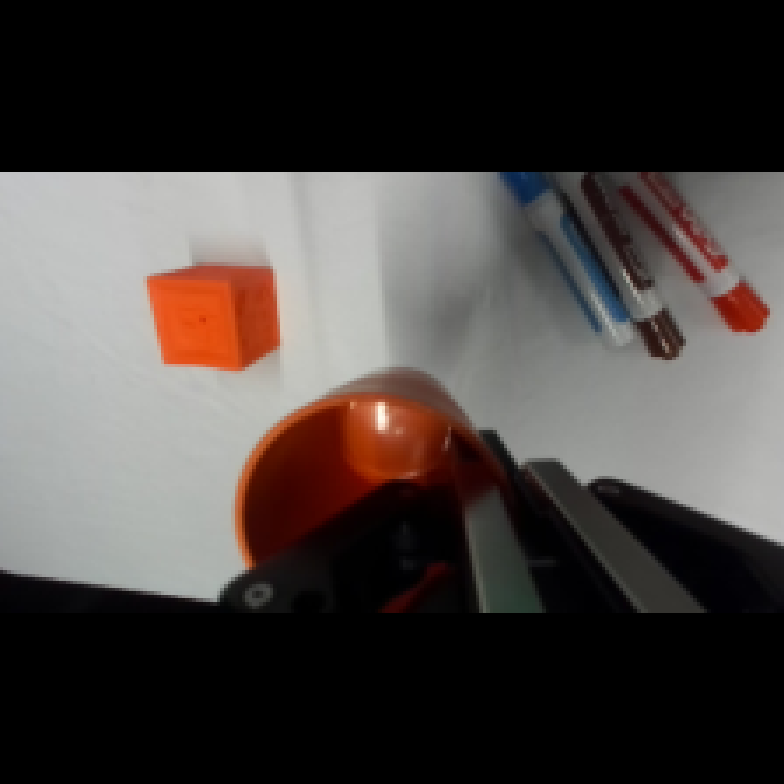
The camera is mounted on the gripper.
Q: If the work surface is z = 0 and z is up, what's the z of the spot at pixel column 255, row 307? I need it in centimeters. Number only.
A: 2.6
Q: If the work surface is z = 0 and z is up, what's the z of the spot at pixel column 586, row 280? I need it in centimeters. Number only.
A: 1.7
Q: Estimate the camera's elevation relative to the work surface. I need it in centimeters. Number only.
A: 27.0
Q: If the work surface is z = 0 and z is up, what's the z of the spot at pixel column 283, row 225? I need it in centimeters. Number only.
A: 0.0
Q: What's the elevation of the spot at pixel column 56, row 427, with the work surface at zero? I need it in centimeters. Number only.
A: 0.0
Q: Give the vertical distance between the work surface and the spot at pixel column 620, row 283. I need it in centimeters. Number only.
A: 1.6
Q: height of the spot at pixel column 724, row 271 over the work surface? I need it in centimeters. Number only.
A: 1.5
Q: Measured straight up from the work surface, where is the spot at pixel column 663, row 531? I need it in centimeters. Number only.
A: 18.3
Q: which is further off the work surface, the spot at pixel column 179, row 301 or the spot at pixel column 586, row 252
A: spot at pixel column 179, row 301
